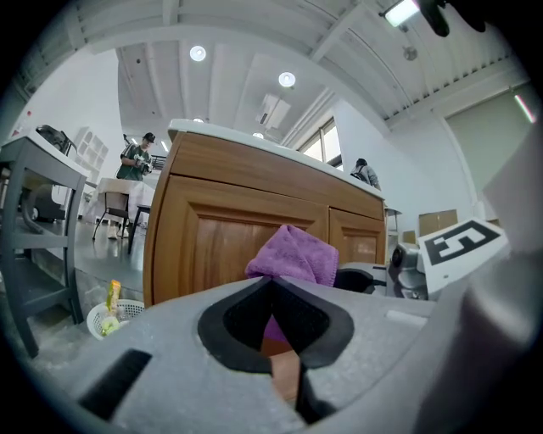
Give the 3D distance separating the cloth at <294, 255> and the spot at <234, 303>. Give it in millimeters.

75 millimetres.

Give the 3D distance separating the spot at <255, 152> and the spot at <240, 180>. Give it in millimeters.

58 millimetres.

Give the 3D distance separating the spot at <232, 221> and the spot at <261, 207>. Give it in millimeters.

47 millimetres.

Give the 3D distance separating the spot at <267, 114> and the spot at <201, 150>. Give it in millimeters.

5800 millimetres.

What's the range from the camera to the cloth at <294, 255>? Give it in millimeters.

125 millimetres.

